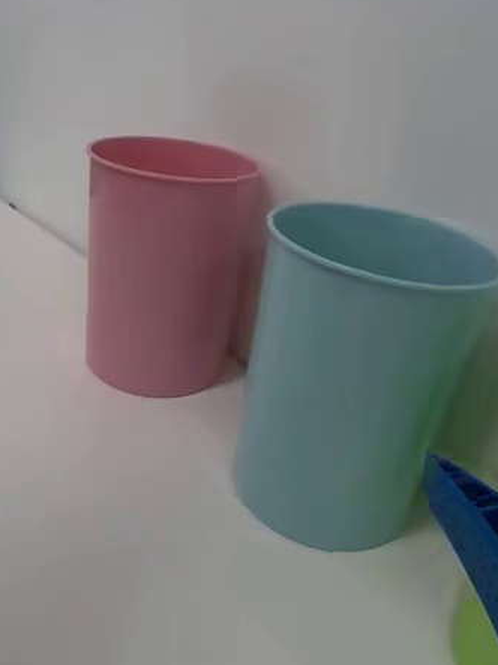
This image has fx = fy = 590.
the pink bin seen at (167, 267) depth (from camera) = 0.52 m
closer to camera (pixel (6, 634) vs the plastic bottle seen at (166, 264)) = not in view
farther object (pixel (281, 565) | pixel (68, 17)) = pixel (68, 17)
